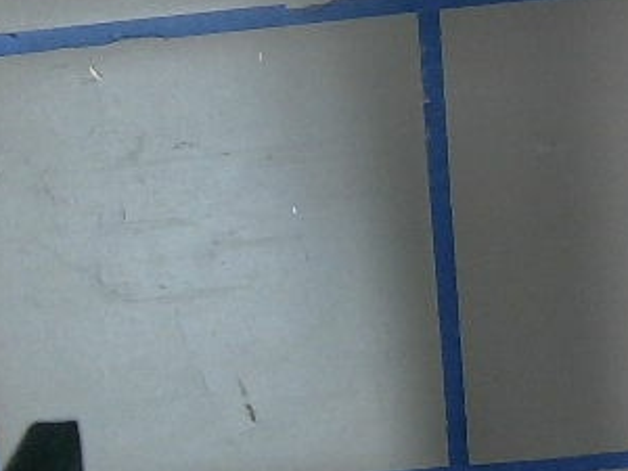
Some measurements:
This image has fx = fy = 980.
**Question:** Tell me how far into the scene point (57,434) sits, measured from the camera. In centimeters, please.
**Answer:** 14 centimeters

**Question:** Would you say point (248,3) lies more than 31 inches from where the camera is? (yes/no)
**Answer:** no

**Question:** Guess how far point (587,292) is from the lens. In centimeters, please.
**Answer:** 48 centimeters

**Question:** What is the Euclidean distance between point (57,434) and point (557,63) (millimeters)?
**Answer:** 357 millimeters

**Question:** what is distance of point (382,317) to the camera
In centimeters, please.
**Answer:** 48 centimeters

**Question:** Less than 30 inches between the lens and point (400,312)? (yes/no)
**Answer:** yes

